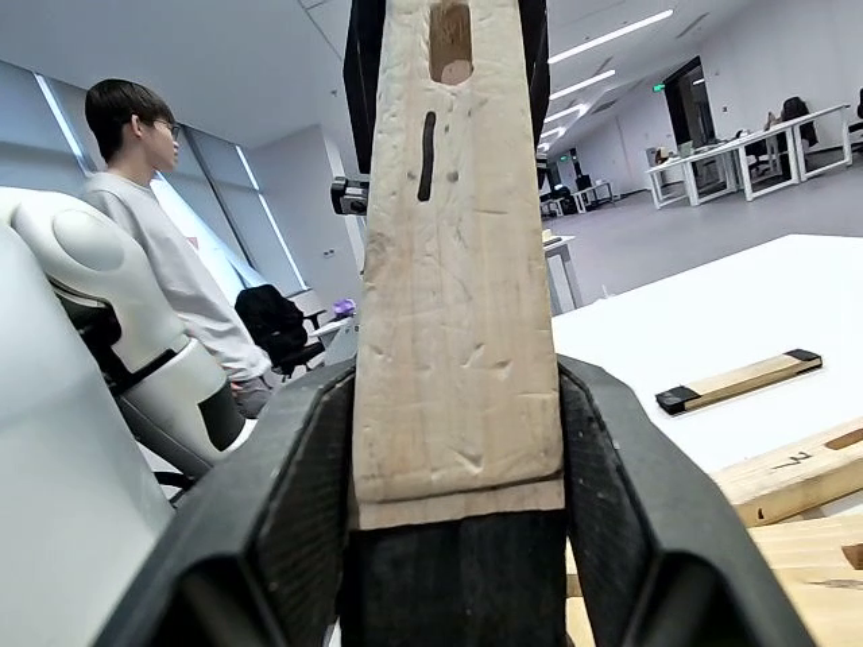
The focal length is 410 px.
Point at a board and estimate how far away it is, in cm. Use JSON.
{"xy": [456, 417], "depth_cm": 7.6}
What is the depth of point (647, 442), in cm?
6.0
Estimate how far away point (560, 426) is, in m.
0.074
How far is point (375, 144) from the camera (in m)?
0.093
